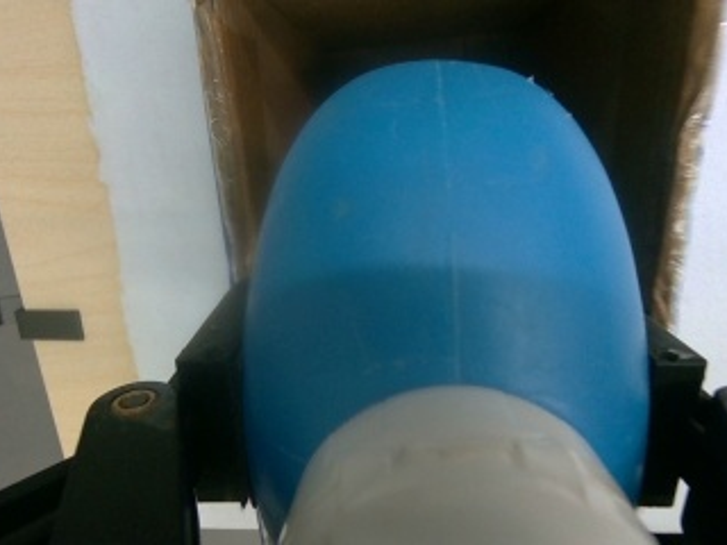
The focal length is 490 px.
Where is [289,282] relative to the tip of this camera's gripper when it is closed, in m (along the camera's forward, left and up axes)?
(-0.041, 0.021, 0.006)

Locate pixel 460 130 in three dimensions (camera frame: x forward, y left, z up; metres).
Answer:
(0.076, -0.015, 0.022)

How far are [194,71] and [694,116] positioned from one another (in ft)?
0.799

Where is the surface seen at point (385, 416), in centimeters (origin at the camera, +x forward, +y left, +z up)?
(5.9, -0.3, -1.7)

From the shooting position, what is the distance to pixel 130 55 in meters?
0.268

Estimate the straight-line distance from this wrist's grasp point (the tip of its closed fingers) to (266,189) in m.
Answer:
0.046

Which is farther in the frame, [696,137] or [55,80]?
[55,80]

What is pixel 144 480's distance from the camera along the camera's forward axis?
0.056 metres

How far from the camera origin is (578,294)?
2.72 inches

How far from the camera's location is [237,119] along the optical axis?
0.359 feet

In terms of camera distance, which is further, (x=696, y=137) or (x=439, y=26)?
(x=439, y=26)

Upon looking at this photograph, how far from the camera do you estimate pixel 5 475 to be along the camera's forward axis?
1171 millimetres

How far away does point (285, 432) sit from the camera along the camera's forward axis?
0.226 ft

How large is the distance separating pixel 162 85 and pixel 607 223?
26.2cm

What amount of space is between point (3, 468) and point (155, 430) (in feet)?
4.755

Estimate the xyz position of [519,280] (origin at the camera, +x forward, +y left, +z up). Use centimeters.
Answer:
(6.7, -2.1, -0.1)

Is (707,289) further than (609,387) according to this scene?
Yes

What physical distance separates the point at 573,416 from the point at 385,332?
0.027m

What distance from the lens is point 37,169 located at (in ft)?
0.980

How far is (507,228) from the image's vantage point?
0.069 m

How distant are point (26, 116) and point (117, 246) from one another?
9.0 cm

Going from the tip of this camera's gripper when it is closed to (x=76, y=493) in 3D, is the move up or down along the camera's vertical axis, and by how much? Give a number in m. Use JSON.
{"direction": "down", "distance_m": 0.017}

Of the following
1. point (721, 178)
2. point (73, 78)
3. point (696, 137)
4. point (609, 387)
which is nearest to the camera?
point (609, 387)

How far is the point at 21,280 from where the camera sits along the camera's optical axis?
0.323 meters

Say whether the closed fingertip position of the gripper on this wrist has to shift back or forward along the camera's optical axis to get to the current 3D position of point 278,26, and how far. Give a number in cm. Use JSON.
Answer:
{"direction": "forward", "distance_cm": 3.3}

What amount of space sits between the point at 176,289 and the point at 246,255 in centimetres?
21.9

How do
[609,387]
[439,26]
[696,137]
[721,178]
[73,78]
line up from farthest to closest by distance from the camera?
[73,78] > [721,178] > [439,26] > [696,137] > [609,387]
